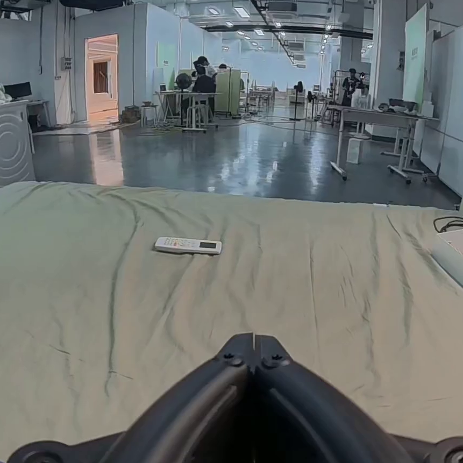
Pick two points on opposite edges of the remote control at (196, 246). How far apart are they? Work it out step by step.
True size ≈ 16.0 cm
Edges: (155, 243), (221, 248)
Size in pixels = √((221 - 155)² + (248 - 243)²) = 66 px
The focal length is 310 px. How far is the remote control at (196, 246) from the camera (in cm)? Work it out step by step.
Depth = focal length · true size / size in pixels = 310 · 16.0 / 66 = 75.2 cm
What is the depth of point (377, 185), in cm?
297.0
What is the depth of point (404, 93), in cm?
389.3
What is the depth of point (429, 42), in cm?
306.3
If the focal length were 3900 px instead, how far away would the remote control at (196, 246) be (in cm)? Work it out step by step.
Depth = focal length · true size / size in pixels = 3900 · 16.0 / 66 = 945.5 cm
